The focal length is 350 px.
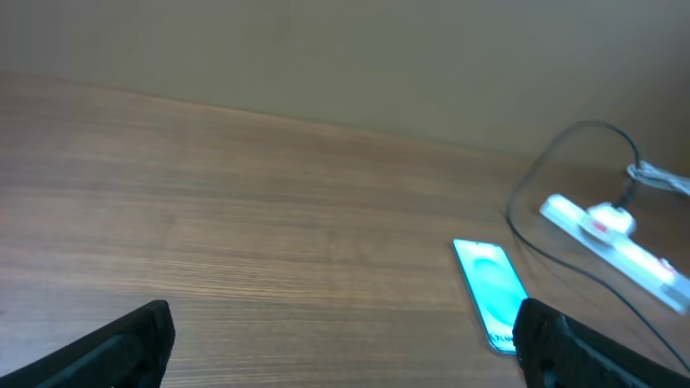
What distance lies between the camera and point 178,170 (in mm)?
437

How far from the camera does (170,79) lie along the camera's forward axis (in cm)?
57.2

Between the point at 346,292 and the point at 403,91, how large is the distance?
0.418 metres

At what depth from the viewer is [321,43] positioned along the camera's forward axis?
56.7cm

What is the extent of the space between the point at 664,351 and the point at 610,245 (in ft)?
0.481

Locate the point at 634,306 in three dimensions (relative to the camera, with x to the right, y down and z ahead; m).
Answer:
(0.358, 0.138, 0.428)

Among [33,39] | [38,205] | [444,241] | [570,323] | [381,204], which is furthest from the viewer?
[33,39]

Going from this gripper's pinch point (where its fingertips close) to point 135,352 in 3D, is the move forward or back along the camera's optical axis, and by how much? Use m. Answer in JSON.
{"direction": "back", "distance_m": 0.017}

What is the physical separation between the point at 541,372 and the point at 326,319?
0.816 ft

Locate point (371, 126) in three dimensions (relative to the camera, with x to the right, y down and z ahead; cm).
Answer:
(4.9, -13.1, 66.9)

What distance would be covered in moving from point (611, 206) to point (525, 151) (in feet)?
0.888

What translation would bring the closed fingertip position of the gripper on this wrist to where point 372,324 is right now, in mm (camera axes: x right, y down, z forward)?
(26, 86, 225)

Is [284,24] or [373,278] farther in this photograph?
[284,24]

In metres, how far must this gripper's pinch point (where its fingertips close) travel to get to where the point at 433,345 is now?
0.259

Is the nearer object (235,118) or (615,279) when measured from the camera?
(615,279)

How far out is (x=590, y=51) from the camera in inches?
24.59

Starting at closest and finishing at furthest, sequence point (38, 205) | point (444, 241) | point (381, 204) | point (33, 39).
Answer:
point (38, 205)
point (444, 241)
point (381, 204)
point (33, 39)

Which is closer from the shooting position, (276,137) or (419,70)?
(276,137)

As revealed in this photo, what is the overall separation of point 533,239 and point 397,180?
21.0cm

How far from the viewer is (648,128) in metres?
0.747

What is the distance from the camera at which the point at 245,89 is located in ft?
1.962

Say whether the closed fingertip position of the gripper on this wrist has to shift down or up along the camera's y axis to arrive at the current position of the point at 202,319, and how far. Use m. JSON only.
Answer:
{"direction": "down", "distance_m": 0.070}

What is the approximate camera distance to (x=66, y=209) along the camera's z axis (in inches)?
13.71

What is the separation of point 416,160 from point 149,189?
0.411 meters

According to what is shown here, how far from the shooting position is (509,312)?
14.30 inches

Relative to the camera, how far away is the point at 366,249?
40.0 cm

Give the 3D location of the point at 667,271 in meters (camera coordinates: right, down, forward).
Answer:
(0.431, 0.102, 0.462)
